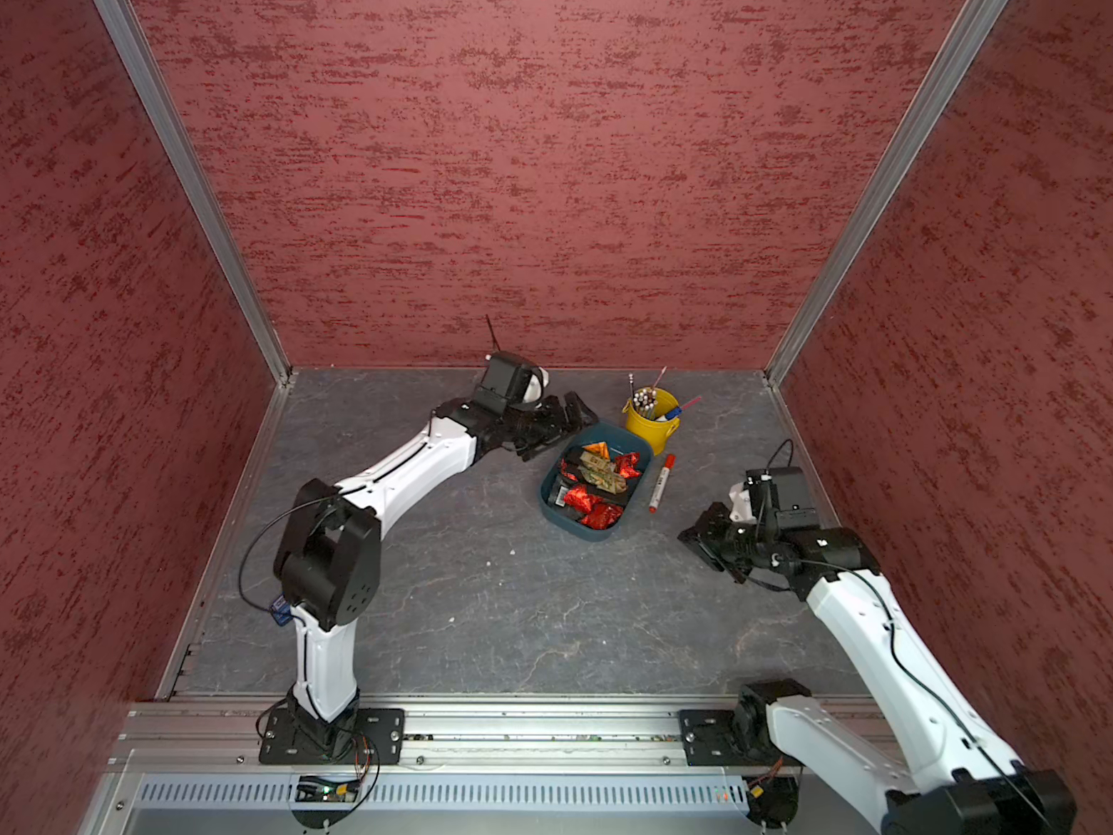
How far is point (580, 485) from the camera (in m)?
0.959
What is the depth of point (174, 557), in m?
0.879
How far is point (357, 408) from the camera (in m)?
1.161
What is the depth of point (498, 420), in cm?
67.2
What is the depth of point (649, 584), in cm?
91.3
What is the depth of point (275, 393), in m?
1.254
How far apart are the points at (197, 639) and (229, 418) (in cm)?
42.0
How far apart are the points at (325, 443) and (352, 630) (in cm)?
57.4
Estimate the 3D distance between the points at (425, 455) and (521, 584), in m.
0.421
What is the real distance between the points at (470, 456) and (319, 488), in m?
0.191
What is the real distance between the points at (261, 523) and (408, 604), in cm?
33.4
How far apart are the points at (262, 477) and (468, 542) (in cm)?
45.0
